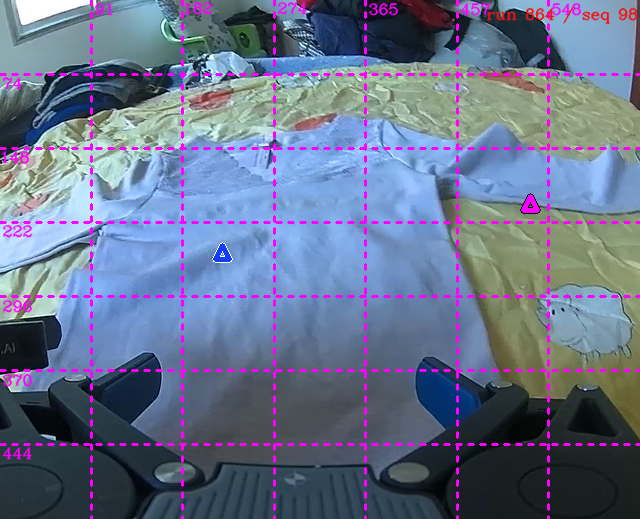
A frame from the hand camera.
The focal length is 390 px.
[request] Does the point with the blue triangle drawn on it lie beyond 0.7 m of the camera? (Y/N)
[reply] N
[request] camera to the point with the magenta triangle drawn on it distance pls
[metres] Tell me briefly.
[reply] About 0.31 m.
